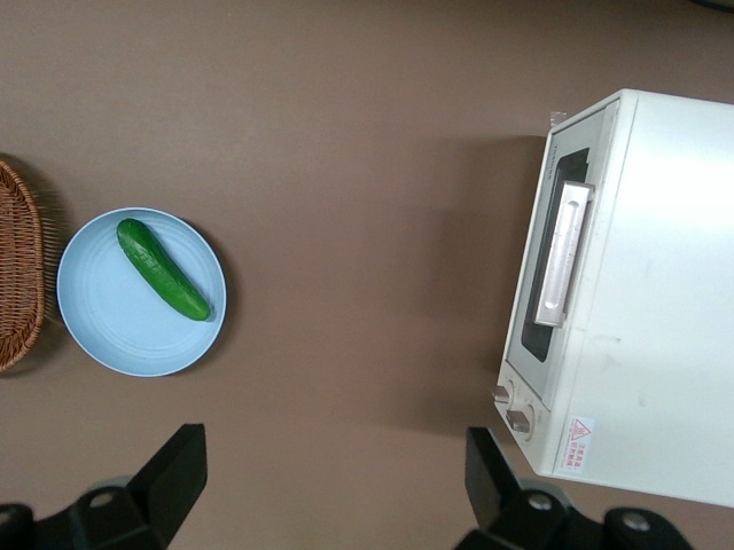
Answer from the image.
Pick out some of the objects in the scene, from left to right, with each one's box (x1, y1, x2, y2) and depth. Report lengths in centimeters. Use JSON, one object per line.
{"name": "brown wicker basket", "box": [0, 162, 45, 371], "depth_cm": 59.9}
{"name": "blue plate", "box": [57, 207, 226, 377], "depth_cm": 60.7}
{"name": "green cucumber", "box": [117, 219, 211, 321], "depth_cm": 56.0}
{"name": "white toaster oven", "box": [494, 89, 734, 506], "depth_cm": 39.7}

